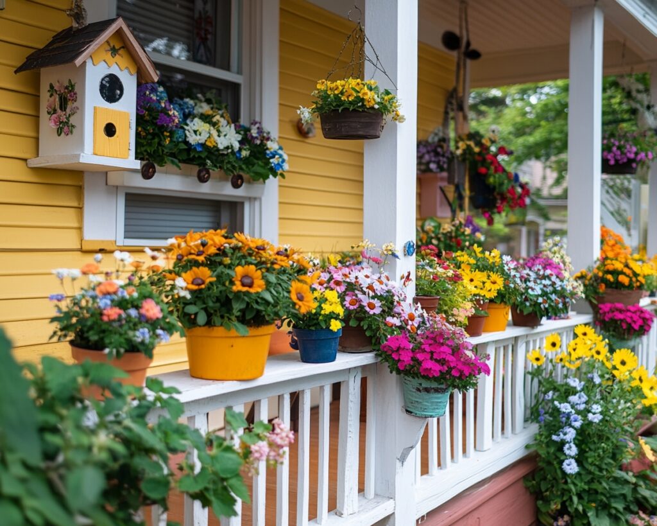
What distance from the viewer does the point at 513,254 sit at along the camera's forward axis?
20969 mm

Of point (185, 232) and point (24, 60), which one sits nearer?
point (24, 60)

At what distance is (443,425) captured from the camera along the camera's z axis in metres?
3.04

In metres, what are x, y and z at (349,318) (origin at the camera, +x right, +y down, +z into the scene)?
(0.07, 0.20, 2.51)

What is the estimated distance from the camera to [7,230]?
2809 millimetres

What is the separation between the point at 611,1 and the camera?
434cm

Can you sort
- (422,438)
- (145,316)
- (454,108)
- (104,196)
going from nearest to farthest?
(145,316) → (104,196) → (422,438) → (454,108)

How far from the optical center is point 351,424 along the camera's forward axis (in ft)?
8.25

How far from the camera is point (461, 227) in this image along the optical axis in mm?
4914

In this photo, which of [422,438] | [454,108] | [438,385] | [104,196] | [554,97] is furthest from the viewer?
[554,97]

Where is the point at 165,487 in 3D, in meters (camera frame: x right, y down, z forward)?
(-0.31, 0.43, 1.34)

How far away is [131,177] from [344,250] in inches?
77.8

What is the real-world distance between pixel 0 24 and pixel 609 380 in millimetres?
3281

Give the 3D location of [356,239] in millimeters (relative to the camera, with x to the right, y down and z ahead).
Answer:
(197, -167, 4980)

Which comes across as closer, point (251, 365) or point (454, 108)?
point (251, 365)

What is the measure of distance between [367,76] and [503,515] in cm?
213

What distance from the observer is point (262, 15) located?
3.82 metres

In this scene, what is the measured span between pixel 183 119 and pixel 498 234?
787 inches

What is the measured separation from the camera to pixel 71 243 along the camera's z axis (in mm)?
3021

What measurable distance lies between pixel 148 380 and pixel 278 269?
565 mm

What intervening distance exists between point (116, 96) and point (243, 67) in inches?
46.7

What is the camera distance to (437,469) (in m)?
3.08

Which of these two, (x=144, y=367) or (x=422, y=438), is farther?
(x=422, y=438)
